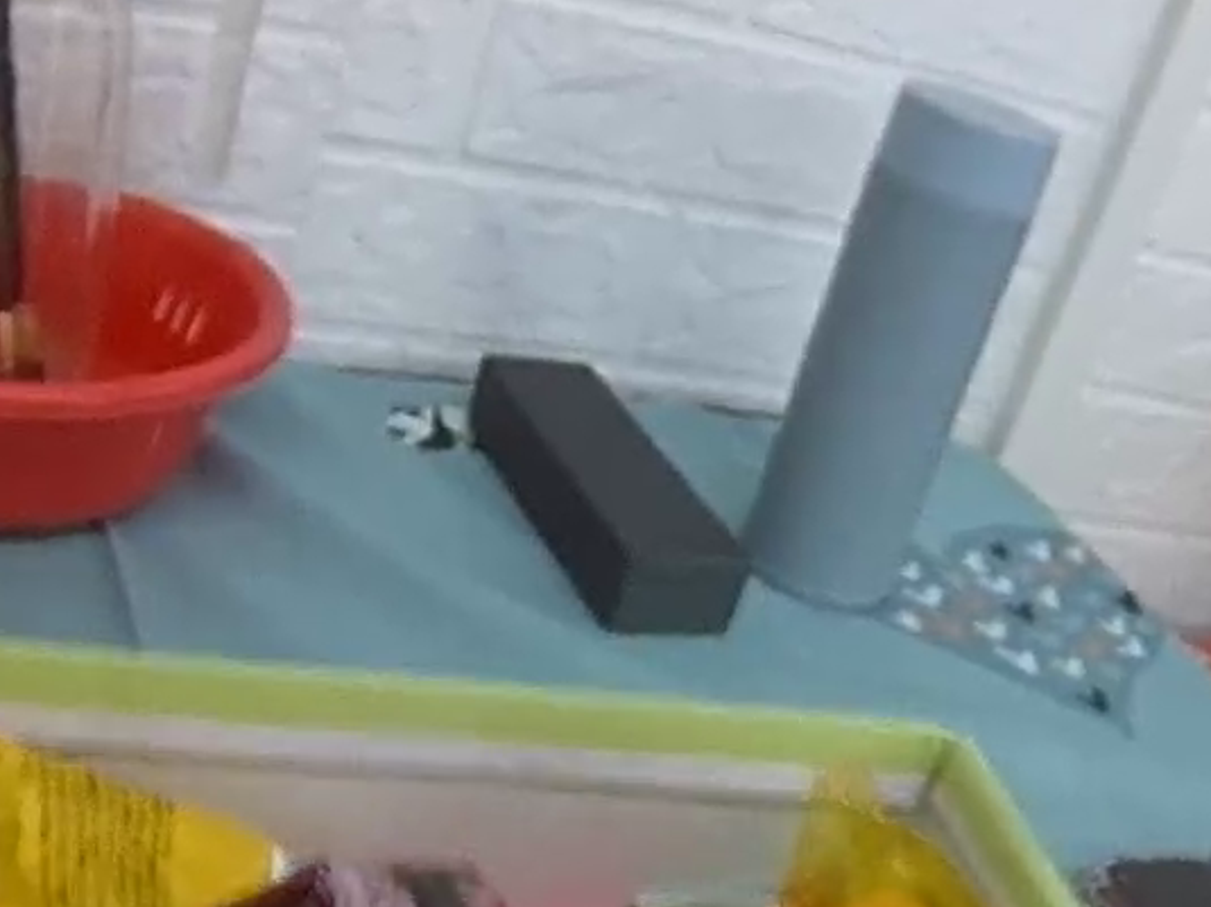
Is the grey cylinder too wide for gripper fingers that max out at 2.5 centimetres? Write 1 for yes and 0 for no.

1

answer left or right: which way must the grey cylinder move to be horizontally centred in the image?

Left.

